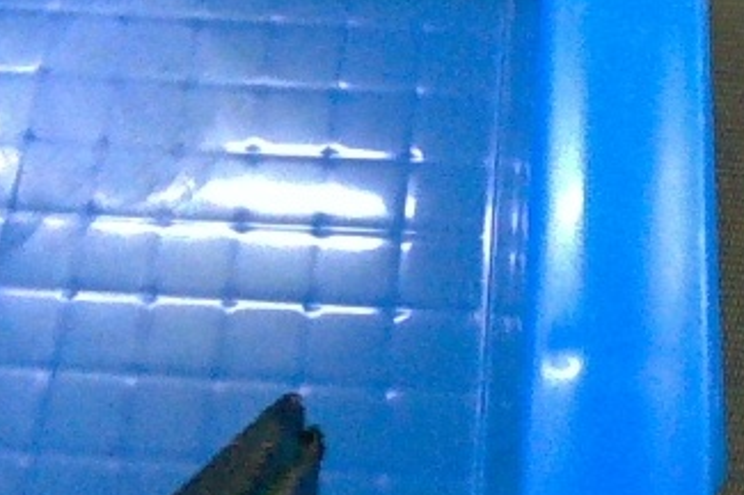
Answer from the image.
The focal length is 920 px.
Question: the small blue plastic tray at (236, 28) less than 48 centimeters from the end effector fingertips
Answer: yes

